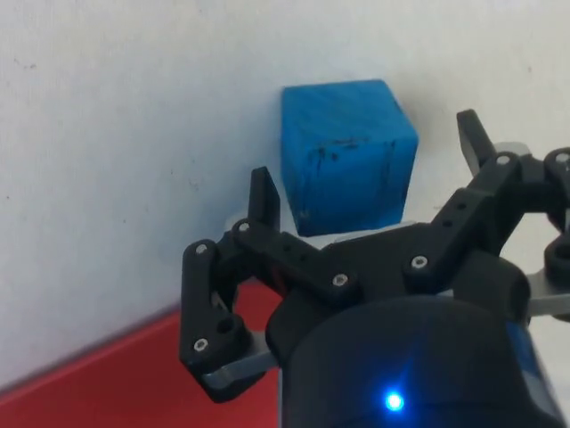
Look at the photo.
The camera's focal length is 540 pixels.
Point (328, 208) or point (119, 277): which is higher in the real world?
point (328, 208)

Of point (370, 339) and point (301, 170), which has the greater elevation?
point (370, 339)

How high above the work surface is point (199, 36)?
0.0 centimetres

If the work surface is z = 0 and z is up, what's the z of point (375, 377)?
16.5 centimetres

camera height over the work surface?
22.0 centimetres

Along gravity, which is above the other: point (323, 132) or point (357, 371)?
point (357, 371)

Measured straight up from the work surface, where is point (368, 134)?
4.2 centimetres

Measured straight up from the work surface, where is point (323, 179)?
4.8 centimetres

